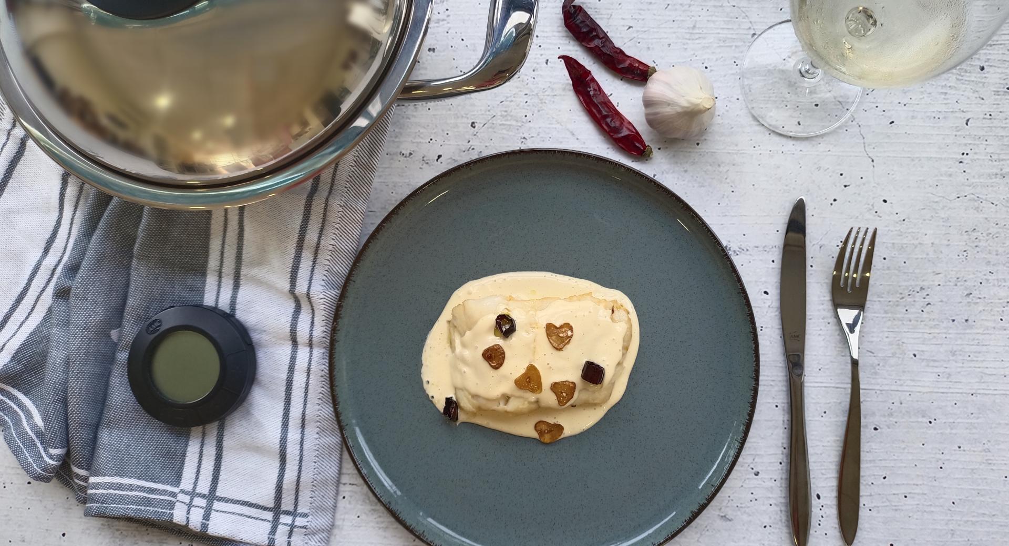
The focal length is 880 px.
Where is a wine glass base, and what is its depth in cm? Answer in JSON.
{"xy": [792, 86], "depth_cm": 56.5}
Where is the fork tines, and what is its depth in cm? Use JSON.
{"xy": [854, 265], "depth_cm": 55.6}
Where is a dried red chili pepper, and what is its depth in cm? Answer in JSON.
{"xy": [605, 109], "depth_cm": 55.6}
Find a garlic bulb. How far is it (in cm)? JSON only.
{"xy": [679, 102], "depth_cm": 53.3}
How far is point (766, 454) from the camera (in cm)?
55.0
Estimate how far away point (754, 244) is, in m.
0.561
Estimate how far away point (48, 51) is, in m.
0.413
